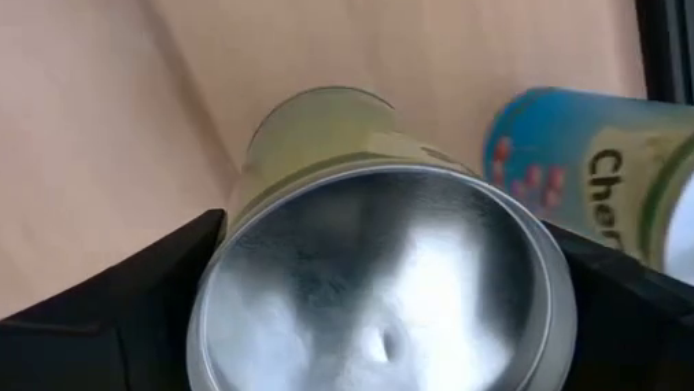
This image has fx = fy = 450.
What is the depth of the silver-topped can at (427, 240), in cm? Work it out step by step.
Actual span ≈ 6.2 cm
Opposite edges: (224, 240), (552, 240)
Span in the image = 552 - 224 = 328 px
Distance from the camera = focal length · actual span / span in the image = 450 · 6.2 / 328 = 8.5 cm
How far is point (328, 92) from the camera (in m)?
0.201
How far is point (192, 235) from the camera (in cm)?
8.9
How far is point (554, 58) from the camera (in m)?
0.234
